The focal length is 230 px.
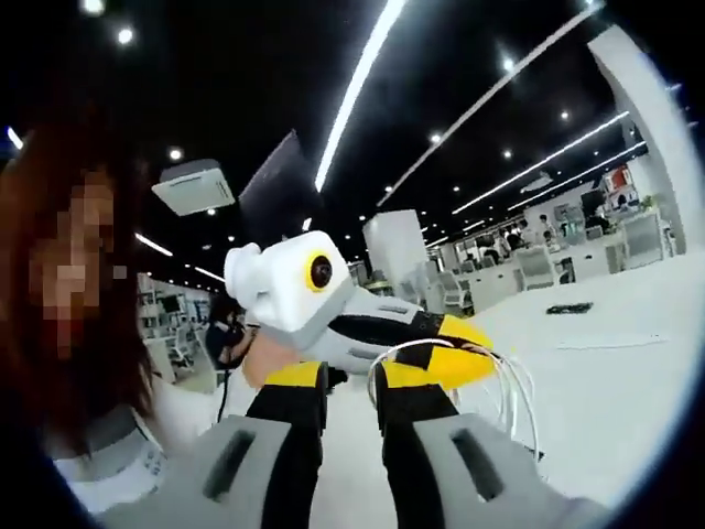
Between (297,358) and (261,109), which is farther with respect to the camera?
(261,109)

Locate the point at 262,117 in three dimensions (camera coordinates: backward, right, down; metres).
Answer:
(-1.874, -0.885, -1.454)

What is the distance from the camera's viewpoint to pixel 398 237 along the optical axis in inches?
192.40

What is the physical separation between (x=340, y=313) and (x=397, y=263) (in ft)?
15.187

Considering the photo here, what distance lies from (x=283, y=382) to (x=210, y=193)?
3196 mm

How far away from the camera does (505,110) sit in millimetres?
2088

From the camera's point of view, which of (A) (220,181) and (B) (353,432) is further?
(A) (220,181)

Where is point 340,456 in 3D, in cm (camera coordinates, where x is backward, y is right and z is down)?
(-22.1, -1.3, 24.8)

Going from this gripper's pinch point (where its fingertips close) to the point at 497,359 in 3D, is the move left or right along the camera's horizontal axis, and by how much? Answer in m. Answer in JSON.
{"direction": "right", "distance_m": 0.083}

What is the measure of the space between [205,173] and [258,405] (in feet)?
9.391

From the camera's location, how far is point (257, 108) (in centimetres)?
174.4

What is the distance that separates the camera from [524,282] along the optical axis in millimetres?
1980

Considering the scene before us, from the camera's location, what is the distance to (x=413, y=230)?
4949 mm

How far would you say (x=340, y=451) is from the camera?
9.18 inches

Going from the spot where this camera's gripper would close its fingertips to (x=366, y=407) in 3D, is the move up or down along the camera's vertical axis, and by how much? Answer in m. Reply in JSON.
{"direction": "down", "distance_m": 0.199}

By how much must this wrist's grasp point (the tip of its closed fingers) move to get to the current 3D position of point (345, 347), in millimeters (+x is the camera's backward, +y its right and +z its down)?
(-28, -16, 4)

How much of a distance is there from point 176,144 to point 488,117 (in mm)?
3860

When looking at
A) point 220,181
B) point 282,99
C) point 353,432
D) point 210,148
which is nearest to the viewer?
point 353,432

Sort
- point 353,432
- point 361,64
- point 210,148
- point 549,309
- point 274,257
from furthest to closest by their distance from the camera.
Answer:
point 210,148
point 361,64
point 549,309
point 353,432
point 274,257

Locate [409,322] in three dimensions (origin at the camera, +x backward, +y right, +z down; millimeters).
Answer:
(-166, 43, 44)

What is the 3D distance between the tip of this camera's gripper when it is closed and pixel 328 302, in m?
0.053

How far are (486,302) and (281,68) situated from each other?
332.1 cm

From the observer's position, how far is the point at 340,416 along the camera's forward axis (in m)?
0.337

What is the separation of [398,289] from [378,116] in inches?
128.10

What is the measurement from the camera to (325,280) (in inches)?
6.35

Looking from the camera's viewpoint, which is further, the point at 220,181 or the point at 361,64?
the point at 220,181

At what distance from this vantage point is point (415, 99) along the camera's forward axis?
2.033 m
